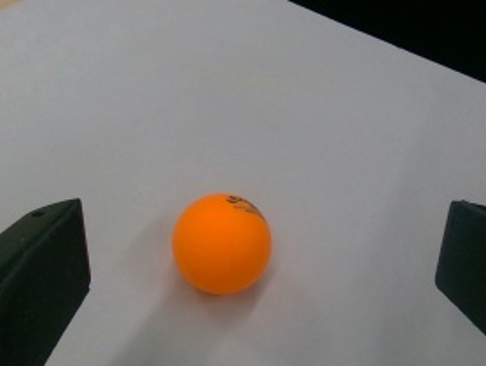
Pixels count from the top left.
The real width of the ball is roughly 0.039 metres.
